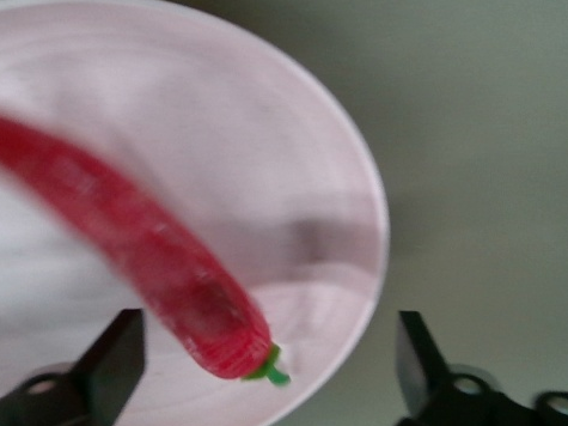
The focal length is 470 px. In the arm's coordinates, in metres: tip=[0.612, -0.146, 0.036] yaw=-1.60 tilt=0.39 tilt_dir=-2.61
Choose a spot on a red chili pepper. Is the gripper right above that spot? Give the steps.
Red chili pepper: pixel (142, 227)
Where the gripper would land: (259, 267)
Error right in the picture ~ -0.039 m
Error up in the picture ~ 0.039 m
Picture right, in the arm's axes = (cos(yaw), sin(yaw)) = (cos(-1.60), sin(-1.60)) = (-0.029, -1.000)
Picture up, in the arm's axes = (-sin(yaw), cos(yaw)) = (1.000, -0.029)
Move = error right * picture right + error up * picture up = -0.039 * (-0.029, -1.000) + 0.039 * (1.000, -0.029) = (0.040, 0.038) m
New position = tip + move = (0.612, -0.146) + (0.040, 0.038) = (0.652, -0.108) m
Distance to move = sqrt(0.040**2 + 0.038**2) = 0.055 m
Lined up (within 0.02 m)? 0.055 >= 0.02, so no
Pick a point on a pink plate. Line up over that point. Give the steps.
Pink plate: pixel (274, 120)
Where the gripper would land: (259, 267)
Error right in the picture ~ 0.008 m
Error up in the picture ~ 0.065 m
Picture right, in the arm's axes = (cos(yaw), sin(yaw)) = (cos(-1.60), sin(-1.60)) = (-0.029, -1.000)
Picture up, in the arm's axes = (-sin(yaw), cos(yaw)) = (1.000, -0.029)
Move = error right * picture right + error up * picture up = 0.008 * (-0.029, -1.000) + 0.065 * (1.000, -0.029) = (0.065, -0.010) m
New position = tip + move = (0.612, -0.146) + (0.065, -0.010) = (0.677, -0.156) m
Distance to move = sqrt(0.065**2 + (-0.010)**2) = 0.066 m
Lined up to begin with (within 0.02 m)? 0.066 >= 0.02, so no
